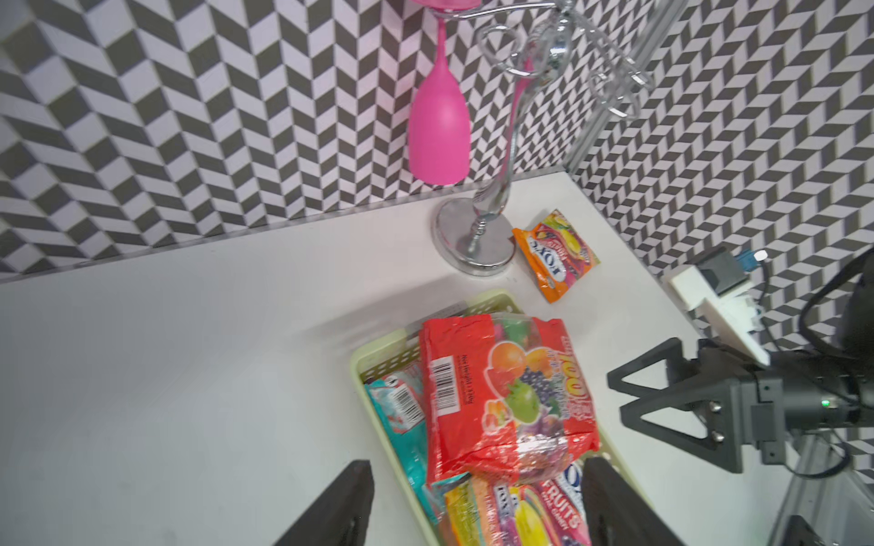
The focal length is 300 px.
Question: Does the red candy bag near (511, 412) measure wider than 0.071 m across?
Answer: Yes.

Question: If you measured from the camera, would the red candy bag near (511, 412) or the chrome stand be closer?
Answer: red candy bag

